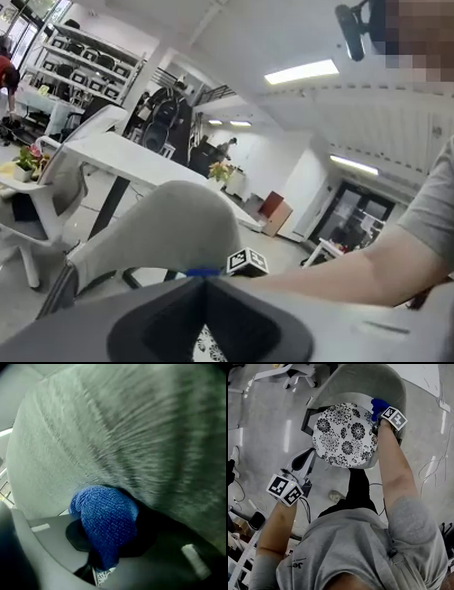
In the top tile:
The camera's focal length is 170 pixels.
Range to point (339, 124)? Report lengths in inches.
126.6 inches
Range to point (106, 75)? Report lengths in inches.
84.3 inches
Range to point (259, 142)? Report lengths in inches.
189.8 inches
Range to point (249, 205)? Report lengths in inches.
157.7 inches
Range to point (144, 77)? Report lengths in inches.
105.2 inches
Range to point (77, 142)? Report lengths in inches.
14.0 inches
